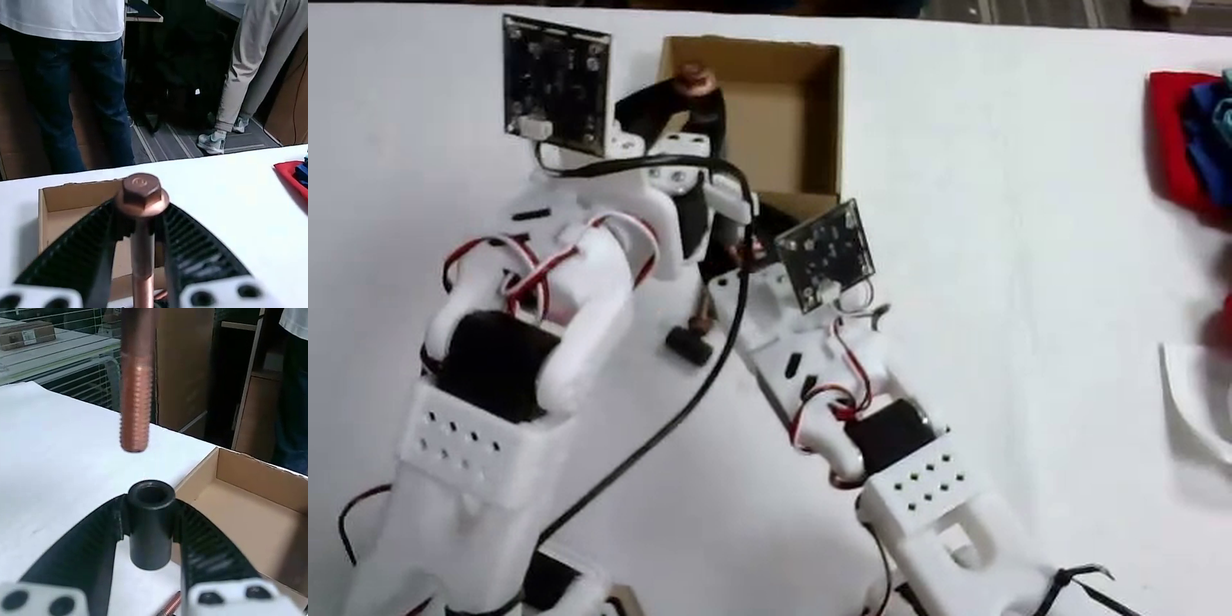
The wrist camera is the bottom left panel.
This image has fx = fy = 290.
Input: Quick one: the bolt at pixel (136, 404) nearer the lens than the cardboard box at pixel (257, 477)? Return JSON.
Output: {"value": true}
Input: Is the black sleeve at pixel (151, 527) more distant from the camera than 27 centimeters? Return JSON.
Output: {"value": false}
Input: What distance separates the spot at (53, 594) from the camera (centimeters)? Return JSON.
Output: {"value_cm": 7.5}
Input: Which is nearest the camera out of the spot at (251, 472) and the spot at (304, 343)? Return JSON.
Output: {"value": "spot at (251, 472)"}
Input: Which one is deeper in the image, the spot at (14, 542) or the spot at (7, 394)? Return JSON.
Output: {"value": "spot at (7, 394)"}
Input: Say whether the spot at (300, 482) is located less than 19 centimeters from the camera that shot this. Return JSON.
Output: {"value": false}
